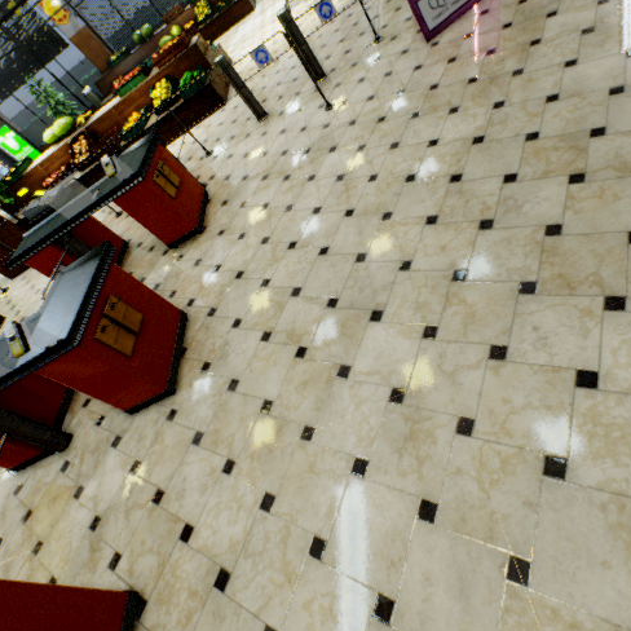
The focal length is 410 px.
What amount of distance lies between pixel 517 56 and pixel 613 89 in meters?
1.19

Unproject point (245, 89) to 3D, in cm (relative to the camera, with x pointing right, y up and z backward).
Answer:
(-101, 329, -586)

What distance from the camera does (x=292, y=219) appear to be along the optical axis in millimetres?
4156

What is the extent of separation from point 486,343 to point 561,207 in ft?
3.41

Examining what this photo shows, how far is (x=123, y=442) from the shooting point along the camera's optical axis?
12.1 feet

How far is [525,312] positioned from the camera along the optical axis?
2246 millimetres

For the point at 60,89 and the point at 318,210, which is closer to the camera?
the point at 318,210

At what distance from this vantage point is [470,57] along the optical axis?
3989mm

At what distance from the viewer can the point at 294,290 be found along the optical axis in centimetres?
352

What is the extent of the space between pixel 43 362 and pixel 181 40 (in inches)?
288

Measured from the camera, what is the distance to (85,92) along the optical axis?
1446cm

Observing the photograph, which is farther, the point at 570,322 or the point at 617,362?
the point at 570,322

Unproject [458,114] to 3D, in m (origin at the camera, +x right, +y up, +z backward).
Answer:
(1.32, 1.86, -3.57)

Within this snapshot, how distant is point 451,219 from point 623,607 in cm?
228

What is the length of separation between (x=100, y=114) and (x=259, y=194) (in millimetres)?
6170

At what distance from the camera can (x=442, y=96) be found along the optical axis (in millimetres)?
3875

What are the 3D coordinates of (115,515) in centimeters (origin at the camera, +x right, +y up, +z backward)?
(-143, -142, -326)

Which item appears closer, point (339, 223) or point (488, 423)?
point (488, 423)

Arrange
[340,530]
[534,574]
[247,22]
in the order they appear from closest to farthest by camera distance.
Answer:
[534,574], [340,530], [247,22]

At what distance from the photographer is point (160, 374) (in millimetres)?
3564

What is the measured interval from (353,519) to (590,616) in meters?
1.06

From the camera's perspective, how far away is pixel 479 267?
8.46 feet

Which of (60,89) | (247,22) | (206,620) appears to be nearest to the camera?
(206,620)
